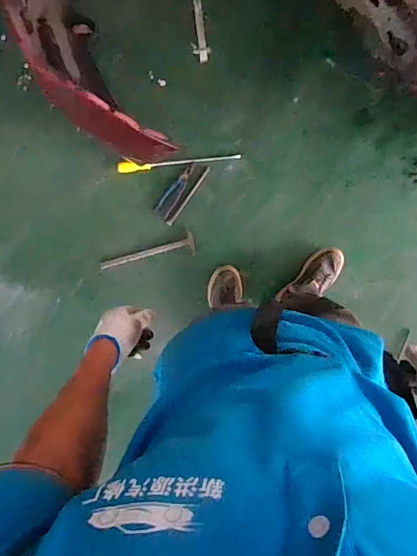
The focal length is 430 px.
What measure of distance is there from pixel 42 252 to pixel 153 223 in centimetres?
38.4

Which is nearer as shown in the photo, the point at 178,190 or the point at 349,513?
the point at 349,513

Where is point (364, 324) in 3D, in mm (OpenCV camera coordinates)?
(527, 156, 1449)

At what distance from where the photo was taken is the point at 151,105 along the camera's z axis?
1417 millimetres

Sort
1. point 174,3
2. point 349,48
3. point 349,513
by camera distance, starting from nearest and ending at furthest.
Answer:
point 349,513 < point 349,48 < point 174,3

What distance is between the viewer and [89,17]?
1306 millimetres

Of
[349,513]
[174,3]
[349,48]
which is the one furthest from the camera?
[174,3]

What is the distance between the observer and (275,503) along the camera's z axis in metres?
0.24

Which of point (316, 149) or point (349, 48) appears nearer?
point (349, 48)

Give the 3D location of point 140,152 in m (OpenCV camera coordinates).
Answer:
(-0.215, -0.399, 1.353)

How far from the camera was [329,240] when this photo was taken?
4.604 ft

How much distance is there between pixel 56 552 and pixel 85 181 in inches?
50.84

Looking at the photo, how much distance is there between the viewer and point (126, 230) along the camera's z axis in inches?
54.90

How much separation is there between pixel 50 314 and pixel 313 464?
1.30 m

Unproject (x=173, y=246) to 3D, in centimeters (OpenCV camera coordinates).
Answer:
(-11.4, -10.7, 141.4)

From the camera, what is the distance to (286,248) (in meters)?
1.44

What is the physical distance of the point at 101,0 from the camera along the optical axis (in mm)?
1282

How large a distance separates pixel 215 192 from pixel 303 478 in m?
1.21

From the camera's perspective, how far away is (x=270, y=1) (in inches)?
49.61

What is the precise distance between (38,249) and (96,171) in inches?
12.73

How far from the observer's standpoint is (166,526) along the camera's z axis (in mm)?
234

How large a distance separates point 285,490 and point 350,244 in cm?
123.4

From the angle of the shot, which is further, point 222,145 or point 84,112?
point 222,145
